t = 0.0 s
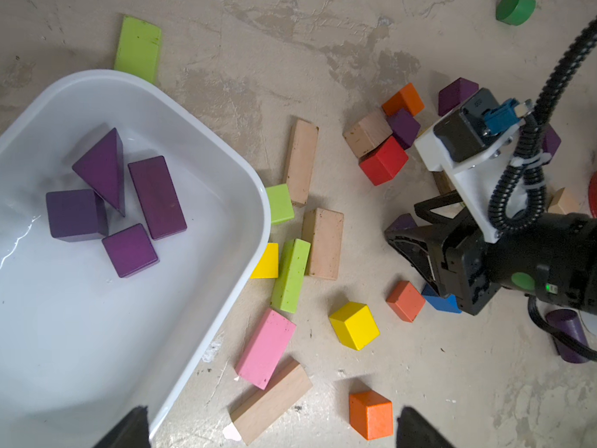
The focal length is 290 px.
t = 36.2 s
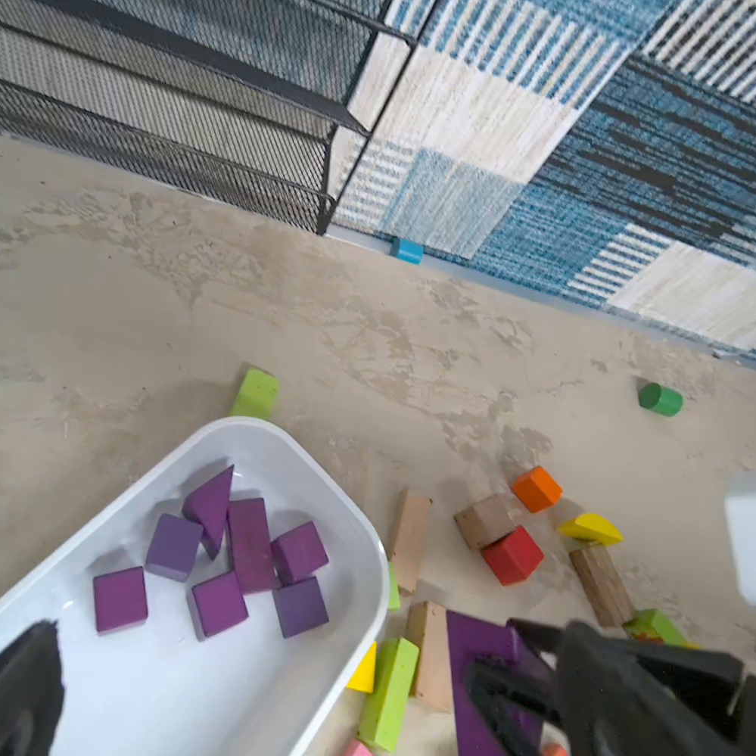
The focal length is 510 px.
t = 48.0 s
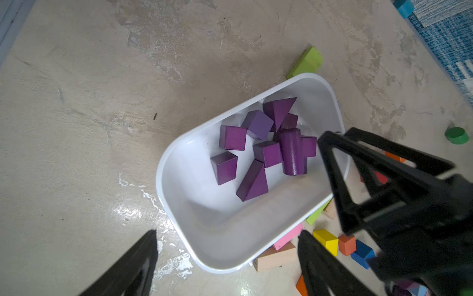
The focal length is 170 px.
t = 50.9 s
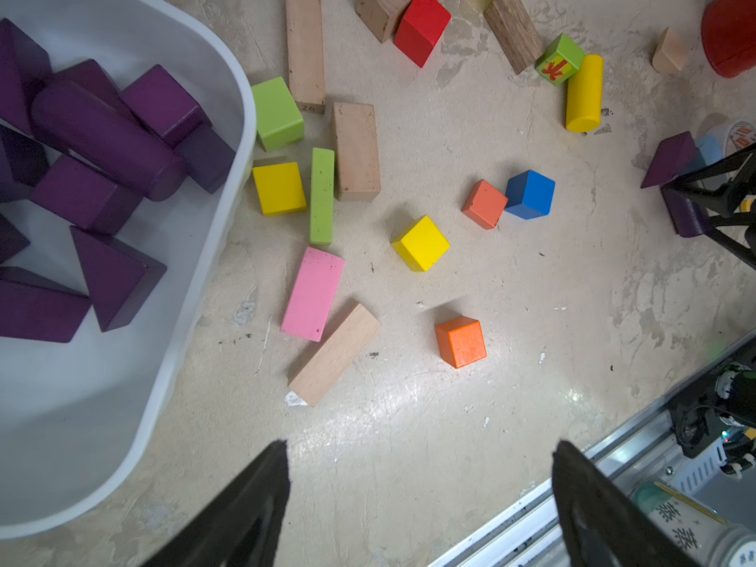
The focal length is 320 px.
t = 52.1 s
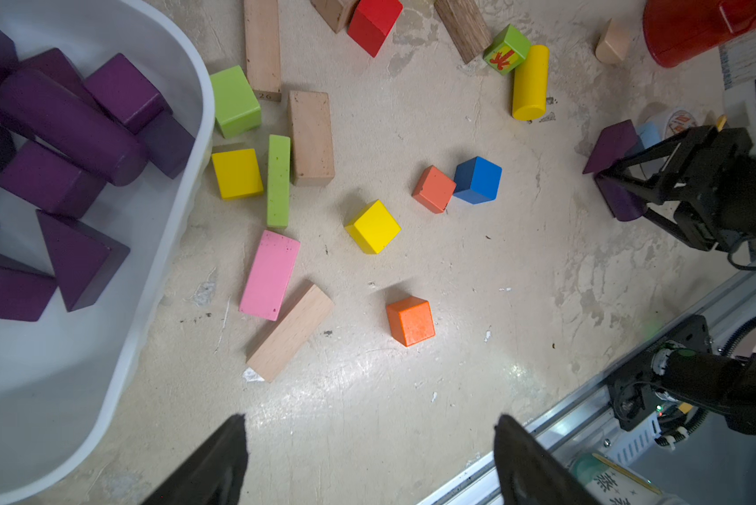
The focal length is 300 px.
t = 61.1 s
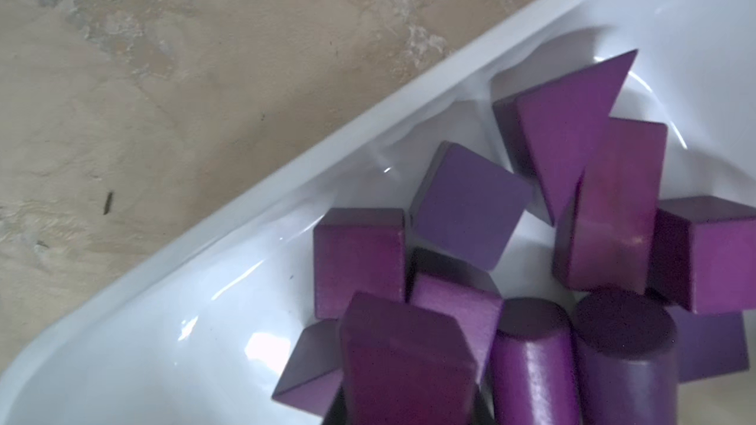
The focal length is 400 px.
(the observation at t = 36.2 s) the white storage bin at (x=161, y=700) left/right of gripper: left
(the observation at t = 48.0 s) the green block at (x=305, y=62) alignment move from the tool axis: right 12.0 centimetres, then up 7.7 centimetres
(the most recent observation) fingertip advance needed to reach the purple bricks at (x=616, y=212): 5.4 centimetres
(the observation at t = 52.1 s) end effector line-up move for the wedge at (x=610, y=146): right 26.2 centimetres, then up 4.4 centimetres
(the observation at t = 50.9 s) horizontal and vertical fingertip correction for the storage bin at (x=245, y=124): left 9.4 centimetres, then up 7.9 centimetres
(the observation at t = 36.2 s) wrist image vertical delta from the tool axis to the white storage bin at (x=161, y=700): down 22.4 centimetres
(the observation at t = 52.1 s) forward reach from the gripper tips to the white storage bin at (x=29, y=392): 7.2 centimetres
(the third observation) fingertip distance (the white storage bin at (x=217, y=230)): 16.4 centimetres
